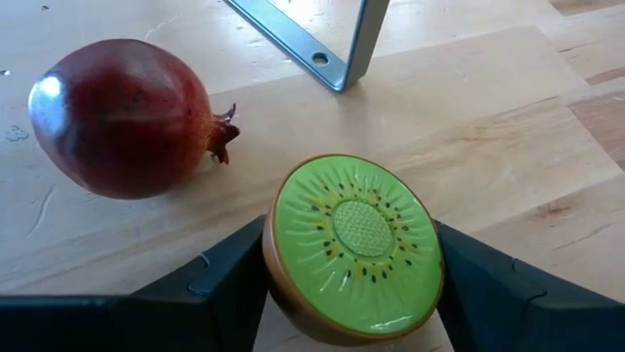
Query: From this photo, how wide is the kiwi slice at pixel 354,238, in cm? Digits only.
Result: 4.6
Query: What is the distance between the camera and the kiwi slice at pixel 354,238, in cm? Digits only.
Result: 7.9
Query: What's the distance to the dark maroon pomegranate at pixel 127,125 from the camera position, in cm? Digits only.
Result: 8.1
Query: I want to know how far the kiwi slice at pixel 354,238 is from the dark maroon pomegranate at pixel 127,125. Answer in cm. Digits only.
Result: 6.5
